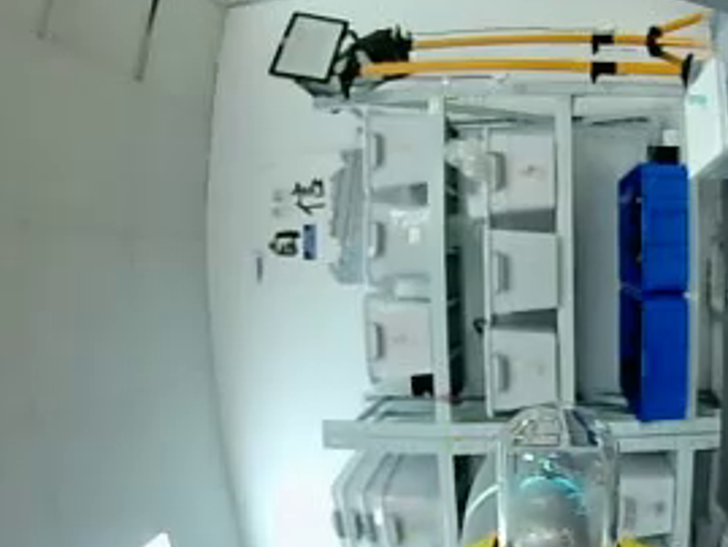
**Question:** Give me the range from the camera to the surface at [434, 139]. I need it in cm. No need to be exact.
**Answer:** 188 cm or so.

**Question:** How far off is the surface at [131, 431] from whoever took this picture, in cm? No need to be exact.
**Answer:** 220 cm.

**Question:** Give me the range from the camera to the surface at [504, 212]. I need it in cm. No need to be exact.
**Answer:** Close to 177 cm.

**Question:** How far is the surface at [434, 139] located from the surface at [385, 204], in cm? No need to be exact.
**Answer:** Just about 28 cm.

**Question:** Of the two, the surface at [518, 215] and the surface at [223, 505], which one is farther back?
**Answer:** The surface at [223, 505], by depth.

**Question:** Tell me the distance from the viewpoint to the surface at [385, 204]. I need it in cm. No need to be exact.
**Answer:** The surface at [385, 204] sits about 199 cm away.

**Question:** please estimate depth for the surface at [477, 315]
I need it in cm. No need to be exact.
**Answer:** The depth is 226 cm.

